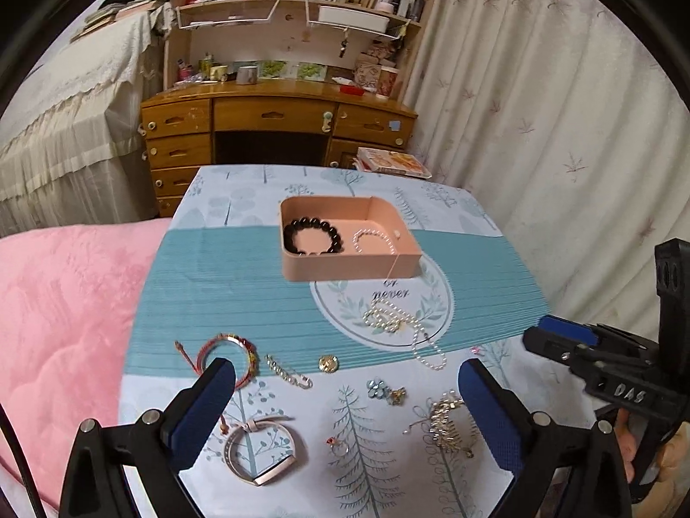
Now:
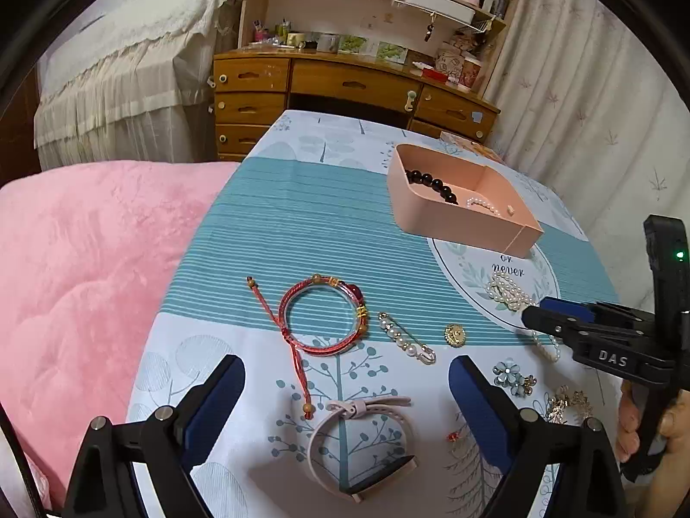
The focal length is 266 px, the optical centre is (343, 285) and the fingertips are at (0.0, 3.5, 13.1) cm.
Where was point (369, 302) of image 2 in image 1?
[260, 347]
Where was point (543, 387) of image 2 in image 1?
[422, 395]
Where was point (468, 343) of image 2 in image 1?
[341, 368]
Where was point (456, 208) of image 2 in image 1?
[327, 257]
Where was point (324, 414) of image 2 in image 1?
[232, 430]
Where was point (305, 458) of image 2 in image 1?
[227, 460]
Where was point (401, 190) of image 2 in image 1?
[281, 249]
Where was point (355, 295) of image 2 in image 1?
[245, 346]
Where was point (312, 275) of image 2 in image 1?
[217, 334]
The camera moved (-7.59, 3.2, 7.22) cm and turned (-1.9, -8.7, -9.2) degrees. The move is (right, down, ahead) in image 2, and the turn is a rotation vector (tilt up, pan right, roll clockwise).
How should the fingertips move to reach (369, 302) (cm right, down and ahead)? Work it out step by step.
Match in image 1: (260, 347)
Lens distortion: too large to triangulate
Depth ≈ 20.4 cm
Right of the camera = (x − centre x) × depth / focal length = (369 − 343) × 20.4 / 266 = 2.0 cm
Down from the camera = (y − centre y) × depth / focal length = (302 − 285) × 20.4 / 266 = 1.3 cm
Offset = (right, down, depth) − fingertips = (2.0, 1.3, 20.4) − (0.0, 3.5, 13.1) = (2.0, -2.2, 7.3) cm
Between the fingers? no
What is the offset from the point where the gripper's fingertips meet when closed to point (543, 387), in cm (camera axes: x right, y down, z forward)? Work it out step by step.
Match in image 1: (422, 395)
Lens distortion: too large to triangulate
Depth ≈ 18.1 cm
Right of the camera ≈ 18.5 cm
Down from the camera ≈ 9.4 cm
Offset = (right, down, depth) − fingertips = (18.5, 9.4, 18.1) − (0.0, 3.5, 13.1) = (18.5, 5.9, 5.0) cm
Between the fingers? no
